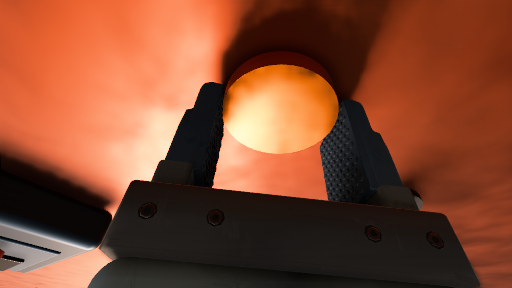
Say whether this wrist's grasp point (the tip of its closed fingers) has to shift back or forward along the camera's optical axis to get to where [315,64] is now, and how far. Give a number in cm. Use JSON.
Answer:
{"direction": "back", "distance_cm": 2.2}

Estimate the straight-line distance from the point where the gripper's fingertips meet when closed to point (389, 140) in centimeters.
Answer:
7.9

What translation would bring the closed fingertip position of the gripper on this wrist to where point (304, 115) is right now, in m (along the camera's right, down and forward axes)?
(0.013, -0.001, -0.010)

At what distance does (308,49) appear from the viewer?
0.359 feet

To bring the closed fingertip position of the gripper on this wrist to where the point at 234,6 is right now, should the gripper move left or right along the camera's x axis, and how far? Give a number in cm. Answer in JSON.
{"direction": "left", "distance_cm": 2.1}

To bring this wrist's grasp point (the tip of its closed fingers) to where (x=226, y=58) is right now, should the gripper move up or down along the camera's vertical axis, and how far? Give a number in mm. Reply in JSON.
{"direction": "up", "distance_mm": 28}

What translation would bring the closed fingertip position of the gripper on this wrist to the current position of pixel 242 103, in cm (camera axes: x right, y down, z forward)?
(-1.9, -0.6, -1.3)

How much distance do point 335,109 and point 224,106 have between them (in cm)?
5.6

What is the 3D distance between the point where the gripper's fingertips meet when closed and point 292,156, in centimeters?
4.8

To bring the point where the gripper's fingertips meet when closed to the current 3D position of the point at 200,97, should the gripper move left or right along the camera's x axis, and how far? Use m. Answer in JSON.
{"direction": "left", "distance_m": 0.037}

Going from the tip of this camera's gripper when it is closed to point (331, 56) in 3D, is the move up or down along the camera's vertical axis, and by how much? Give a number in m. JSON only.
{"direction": "up", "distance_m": 0.028}

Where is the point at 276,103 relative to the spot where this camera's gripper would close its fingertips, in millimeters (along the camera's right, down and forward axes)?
(-2, -6, -14)

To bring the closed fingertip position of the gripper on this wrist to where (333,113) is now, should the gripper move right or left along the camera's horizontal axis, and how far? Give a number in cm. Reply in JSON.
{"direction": "right", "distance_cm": 2.8}

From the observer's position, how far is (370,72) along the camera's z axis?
0.116 meters

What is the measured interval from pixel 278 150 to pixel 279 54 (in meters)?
0.058

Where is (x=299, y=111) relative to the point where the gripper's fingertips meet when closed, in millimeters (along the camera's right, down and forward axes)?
(10, -3, -11)

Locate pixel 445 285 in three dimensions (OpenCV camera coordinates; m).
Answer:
(0.049, 0.036, 0.060)

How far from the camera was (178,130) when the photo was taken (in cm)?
9.0

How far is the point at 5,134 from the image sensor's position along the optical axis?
170 millimetres

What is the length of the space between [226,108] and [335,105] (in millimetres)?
55
